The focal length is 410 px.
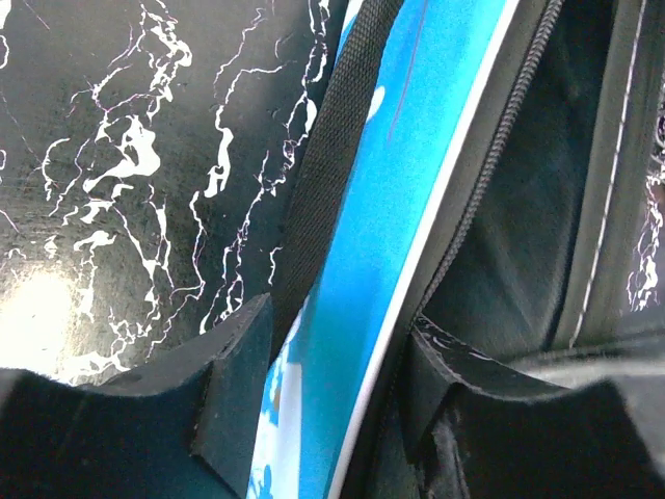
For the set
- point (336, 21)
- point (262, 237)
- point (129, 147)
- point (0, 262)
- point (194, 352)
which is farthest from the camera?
point (336, 21)

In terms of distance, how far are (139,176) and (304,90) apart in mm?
142

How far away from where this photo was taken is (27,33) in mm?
242

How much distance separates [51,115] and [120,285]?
4.39 inches

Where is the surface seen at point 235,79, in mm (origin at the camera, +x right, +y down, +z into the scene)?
(-73, -128, 297)

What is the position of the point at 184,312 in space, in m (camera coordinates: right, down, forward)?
(-0.102, 0.040, 0.274)

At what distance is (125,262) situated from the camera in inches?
10.23

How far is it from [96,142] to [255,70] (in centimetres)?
12.4

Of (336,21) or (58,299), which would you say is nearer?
(58,299)

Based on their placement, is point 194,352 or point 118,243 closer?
point 194,352

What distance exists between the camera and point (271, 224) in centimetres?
30.4

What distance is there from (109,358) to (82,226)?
0.09 metres

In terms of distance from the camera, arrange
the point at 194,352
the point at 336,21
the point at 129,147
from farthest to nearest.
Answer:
the point at 336,21, the point at 129,147, the point at 194,352

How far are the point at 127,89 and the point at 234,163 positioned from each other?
82mm

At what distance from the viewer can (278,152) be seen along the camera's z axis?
30.9cm

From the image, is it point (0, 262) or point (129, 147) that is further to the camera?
point (129, 147)

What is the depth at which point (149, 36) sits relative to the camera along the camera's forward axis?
272 mm

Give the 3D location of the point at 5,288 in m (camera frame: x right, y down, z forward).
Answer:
(-0.190, 0.020, 0.232)

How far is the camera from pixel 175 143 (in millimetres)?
276

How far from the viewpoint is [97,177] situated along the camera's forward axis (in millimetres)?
255

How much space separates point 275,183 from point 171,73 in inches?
4.05

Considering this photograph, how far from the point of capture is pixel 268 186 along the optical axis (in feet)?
1.00

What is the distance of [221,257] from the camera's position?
0.941 feet
